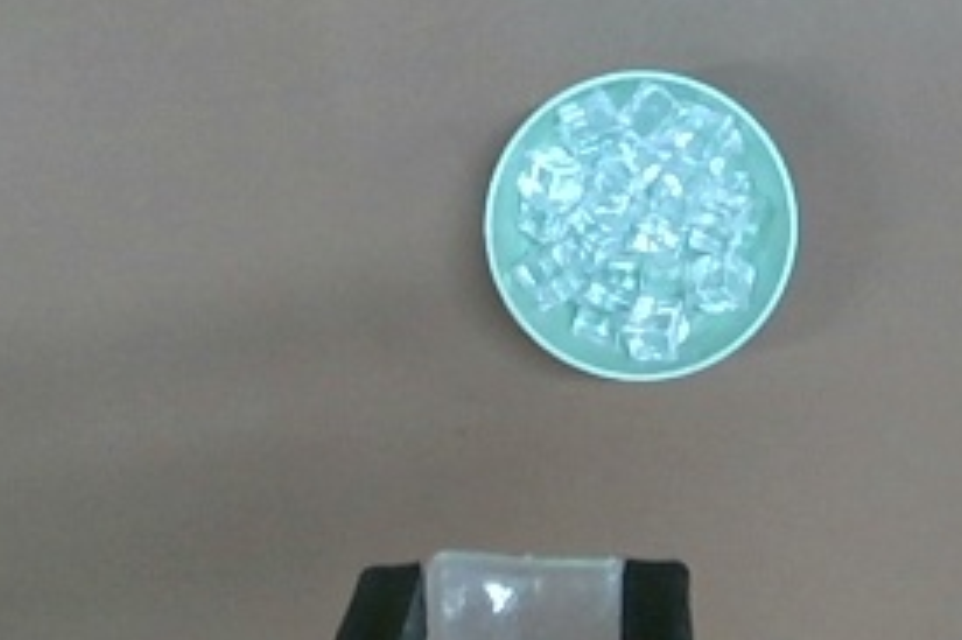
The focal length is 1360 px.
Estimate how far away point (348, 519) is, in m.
0.65
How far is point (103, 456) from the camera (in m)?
0.65
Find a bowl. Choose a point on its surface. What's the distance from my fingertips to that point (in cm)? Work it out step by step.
Where the fingertips would meet: at (520, 638), depth ≈ 16.4 cm
Bowl: at (522, 278), depth ≈ 59.5 cm
Ahead = object depth − fingertip depth = 59.5 − 16.4 = 43.1 cm
Right of the fingertips ≈ -2.7 cm
Down from the fingertips ≈ -0.2 cm
Straight-line distance = √(ahead² + right² + down²) = √(43.1² + (-2.7)² + (-0.2)²) = 43.2 cm
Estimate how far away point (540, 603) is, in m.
0.16
